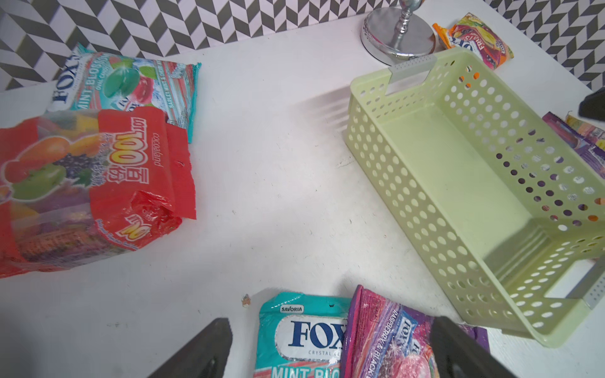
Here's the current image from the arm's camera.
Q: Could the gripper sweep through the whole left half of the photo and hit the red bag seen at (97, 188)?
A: yes
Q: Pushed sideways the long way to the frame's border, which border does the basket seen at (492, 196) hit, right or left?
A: left
